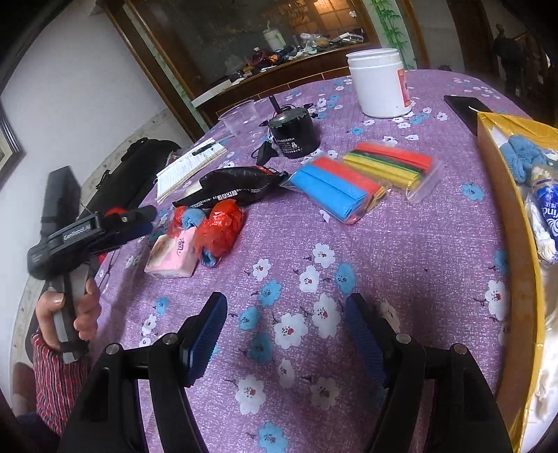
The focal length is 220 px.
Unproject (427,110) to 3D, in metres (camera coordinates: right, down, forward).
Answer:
(0.223, -0.202, 0.232)

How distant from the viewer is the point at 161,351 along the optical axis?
0.06 m

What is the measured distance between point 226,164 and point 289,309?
0.29 metres

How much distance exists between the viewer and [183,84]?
42.24 inches

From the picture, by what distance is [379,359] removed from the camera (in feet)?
0.21

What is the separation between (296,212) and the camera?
0.20 m

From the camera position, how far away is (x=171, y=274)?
20.8cm

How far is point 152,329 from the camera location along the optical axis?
0.18m

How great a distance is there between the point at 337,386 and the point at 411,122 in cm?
31.2

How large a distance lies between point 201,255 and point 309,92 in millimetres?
495

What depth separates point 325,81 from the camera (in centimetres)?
47.6

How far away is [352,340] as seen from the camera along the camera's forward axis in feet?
0.37

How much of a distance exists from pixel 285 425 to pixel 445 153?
0.28 m

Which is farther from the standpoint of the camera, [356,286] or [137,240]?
[137,240]

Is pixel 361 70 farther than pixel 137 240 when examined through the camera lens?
No

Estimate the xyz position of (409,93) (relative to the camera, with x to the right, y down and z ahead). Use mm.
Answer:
(243, -285, 291)

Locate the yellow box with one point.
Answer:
(523, 278)

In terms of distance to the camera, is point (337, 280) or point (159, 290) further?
point (159, 290)
